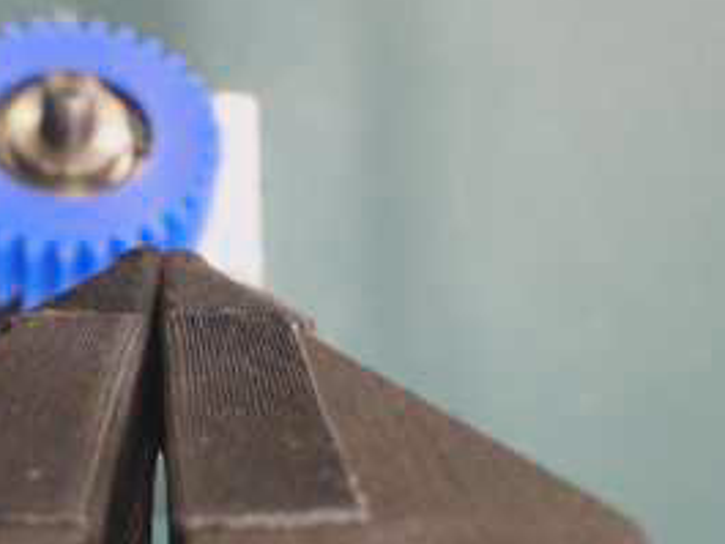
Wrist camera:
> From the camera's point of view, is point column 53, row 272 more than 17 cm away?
Yes
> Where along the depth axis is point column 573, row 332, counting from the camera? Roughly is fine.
42 cm
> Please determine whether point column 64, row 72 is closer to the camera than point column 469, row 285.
Yes
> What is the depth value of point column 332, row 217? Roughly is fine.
42 cm
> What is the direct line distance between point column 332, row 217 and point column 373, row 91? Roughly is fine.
4 cm
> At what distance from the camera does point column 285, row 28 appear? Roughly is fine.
46 cm
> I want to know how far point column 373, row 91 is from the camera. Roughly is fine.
45 cm
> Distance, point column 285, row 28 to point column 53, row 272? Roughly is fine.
15 cm
